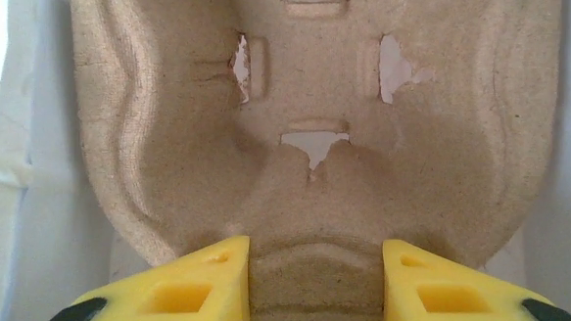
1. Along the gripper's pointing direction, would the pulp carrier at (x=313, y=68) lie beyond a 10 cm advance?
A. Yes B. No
B
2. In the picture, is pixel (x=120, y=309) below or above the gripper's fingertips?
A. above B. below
B
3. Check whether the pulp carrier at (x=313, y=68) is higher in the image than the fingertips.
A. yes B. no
A
